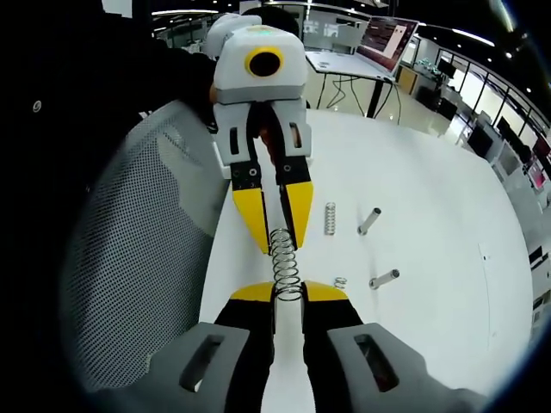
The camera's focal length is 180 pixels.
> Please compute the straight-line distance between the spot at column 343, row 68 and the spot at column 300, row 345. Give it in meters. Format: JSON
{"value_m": 0.641}
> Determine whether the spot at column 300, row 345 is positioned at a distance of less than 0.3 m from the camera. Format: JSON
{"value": true}
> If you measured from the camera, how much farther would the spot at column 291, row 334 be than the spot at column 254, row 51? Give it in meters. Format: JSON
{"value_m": 0.098}
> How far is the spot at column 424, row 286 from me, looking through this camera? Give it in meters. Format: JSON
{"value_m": 0.205}
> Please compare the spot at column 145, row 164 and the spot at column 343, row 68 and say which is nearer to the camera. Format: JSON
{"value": "spot at column 145, row 164"}
